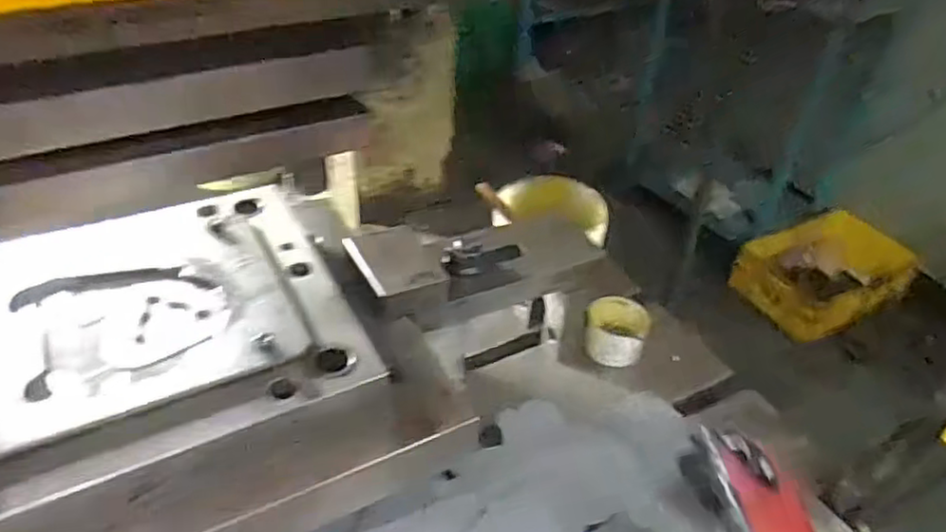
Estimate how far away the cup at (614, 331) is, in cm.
75.9
